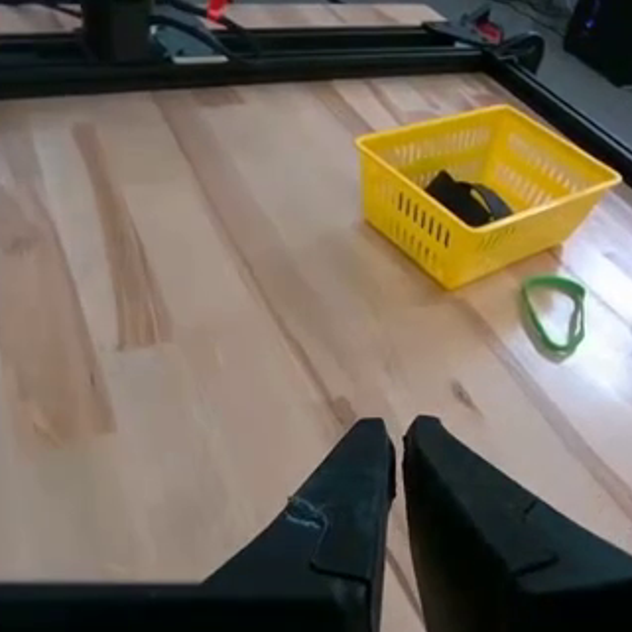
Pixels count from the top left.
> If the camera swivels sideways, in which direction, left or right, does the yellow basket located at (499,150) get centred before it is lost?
right
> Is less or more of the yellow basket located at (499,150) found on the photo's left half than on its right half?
less
